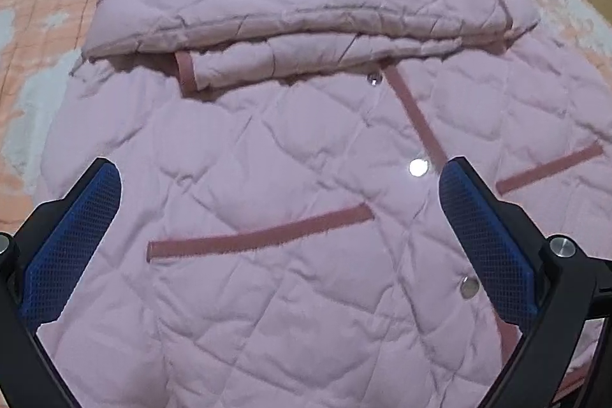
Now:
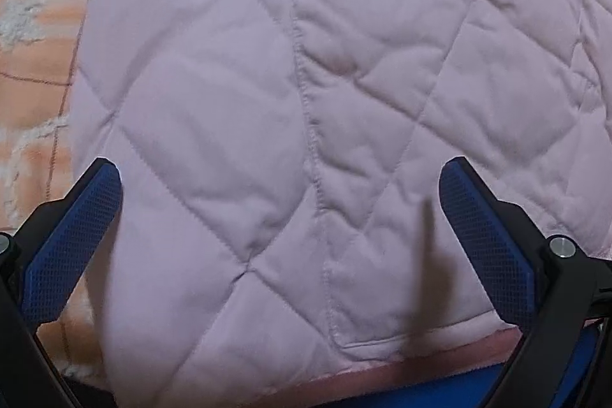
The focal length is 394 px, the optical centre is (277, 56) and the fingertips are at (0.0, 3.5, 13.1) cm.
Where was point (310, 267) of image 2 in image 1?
out of view
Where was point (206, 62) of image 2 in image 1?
[101, 332]
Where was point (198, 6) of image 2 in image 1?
[92, 292]
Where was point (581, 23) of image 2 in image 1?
[401, 264]
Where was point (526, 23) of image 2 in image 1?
[329, 290]
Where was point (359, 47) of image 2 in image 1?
[193, 323]
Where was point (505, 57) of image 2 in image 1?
[302, 322]
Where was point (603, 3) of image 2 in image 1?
[432, 235]
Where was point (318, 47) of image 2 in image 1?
[168, 319]
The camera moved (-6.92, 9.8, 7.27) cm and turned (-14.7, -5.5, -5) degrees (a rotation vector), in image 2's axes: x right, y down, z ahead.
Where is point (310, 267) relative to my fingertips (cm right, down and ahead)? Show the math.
Same point in image 1: out of view, so can't triangulate
Depth: about 11.6 cm
Right of the camera: about 1.1 cm
Down from the camera: about 7.0 cm
From the fingertips = (right, down, depth) - fingertips = (1.1, 7.0, 11.6) - (0.0, 3.5, 13.1) = (1.1, 3.5, -1.5) cm
Between the fingers? no
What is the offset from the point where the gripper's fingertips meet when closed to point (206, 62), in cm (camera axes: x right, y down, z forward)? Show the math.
Same point in image 1: (101, 332)
Lens distortion: too large to triangulate
Depth: about 13.7 cm
Right of the camera = (x - centre x) * depth / focal length = (206 - 277) * 13.7 / 394 = -2.5 cm
Down from the camera = (y - centre y) * depth / focal length = (62 - 56) * 13.7 / 394 = 0.2 cm
From the fingertips = (right, down, depth) - fingertips = (-2.5, 0.2, 13.7) - (0.0, 3.5, 13.1) = (-2.5, -3.3, 0.6) cm
Between the fingers? no
